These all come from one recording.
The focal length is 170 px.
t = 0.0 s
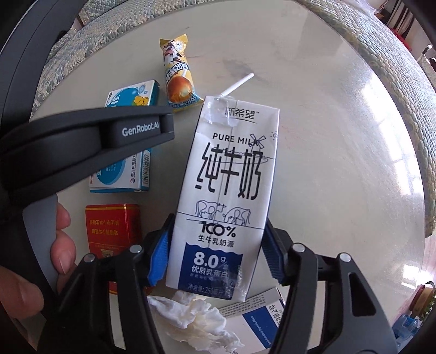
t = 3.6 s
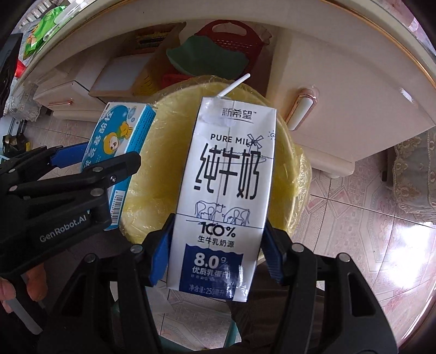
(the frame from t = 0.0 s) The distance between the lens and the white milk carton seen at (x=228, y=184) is 9 cm.
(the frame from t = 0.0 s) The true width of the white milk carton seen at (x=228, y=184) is 5 cm.
